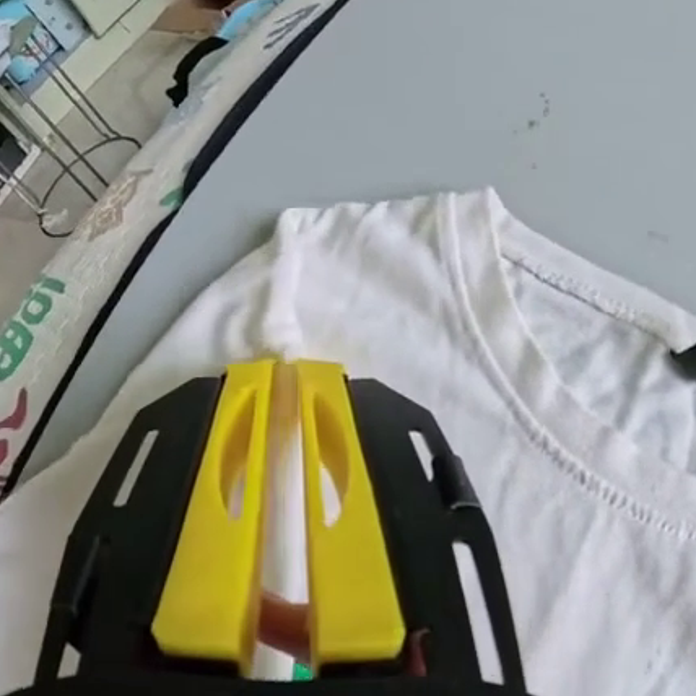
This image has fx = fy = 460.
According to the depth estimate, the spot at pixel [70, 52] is 1.471 m from the camera.
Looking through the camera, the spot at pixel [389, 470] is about 0.086 m away.
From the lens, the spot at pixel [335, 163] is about 0.276 m away.
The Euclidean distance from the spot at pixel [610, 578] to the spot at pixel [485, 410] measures 0.082 m.
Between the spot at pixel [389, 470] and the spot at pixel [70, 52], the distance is 2.204 m.
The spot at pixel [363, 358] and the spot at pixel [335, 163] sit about 0.141 m from each other.
